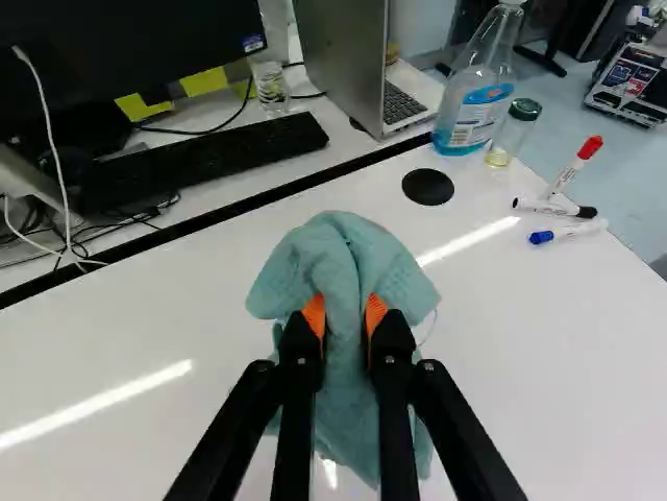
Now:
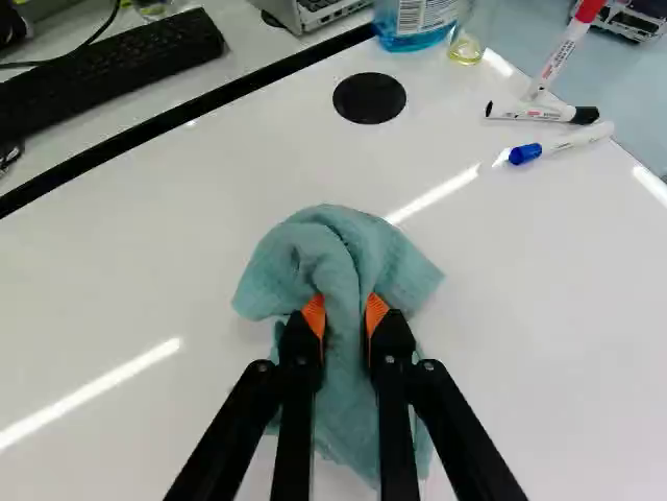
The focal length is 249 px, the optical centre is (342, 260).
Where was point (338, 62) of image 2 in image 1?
[405, 159]
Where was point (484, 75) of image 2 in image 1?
[512, 178]
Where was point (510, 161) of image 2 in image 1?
[529, 241]
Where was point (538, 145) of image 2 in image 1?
[551, 232]
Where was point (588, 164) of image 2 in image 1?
[589, 249]
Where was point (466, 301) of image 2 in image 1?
[500, 339]
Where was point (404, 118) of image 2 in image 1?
[452, 203]
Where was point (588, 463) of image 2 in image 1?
[590, 465]
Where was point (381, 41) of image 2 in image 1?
[437, 147]
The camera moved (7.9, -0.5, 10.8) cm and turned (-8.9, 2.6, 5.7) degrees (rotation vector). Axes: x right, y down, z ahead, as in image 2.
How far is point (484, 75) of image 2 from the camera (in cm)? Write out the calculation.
Match in image 1: (512, 178)
Lens distortion: small
Corrected for the turn = (512, 178) rotated by (8.9, -2.6, -5.7) degrees = (496, 119)
Parallax in y = 119 - 75 = 44 px
Pixels from centre = 119 - 260 = -141 px
Depth = (focal length * move down - pixels from centre * move ahead) / parallax = (249 * (-0.5) - (-141) * 10.8) / 44 = (-124.5 - (-1522.8)) / 44 = 1398.3 / 44 = 31.8 cm
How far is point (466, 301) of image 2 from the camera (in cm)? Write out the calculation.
Match in image 1: (500, 339)
Lens distortion: small
Corrected for the turn = (500, 339) rotated by (8.9, -2.6, -5.7) degrees = (485, 282)
Parallax in x = 485 - 466 = 19 px
Pixels from centre = 485 - 342 = 143 px
Depth = (focal length * move right - pixels from centre * move ahead) / parallax = (249 * 7.9 - 143 * 10.8) / 19 = (1967.1 - 1544.4) / 19 = 422.7 / 19 = 22.2 cm
